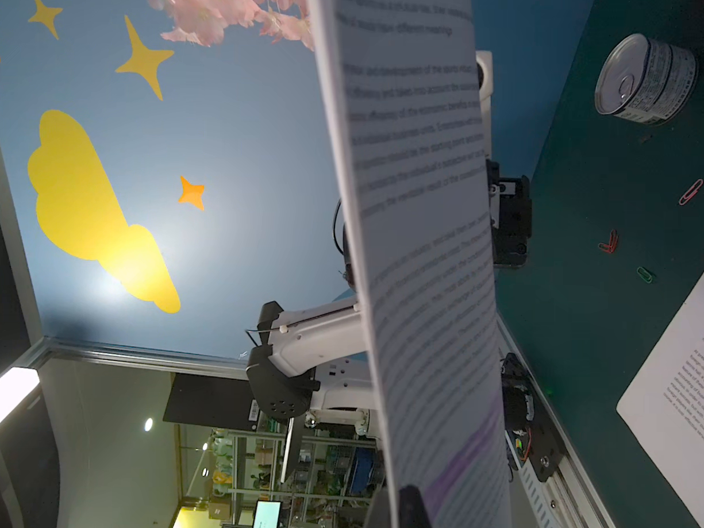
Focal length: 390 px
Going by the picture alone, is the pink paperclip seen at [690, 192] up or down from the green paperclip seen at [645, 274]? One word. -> up
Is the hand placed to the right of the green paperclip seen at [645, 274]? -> no
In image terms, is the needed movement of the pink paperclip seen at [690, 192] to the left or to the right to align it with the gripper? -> left
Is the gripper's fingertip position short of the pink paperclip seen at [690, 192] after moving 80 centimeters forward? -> no
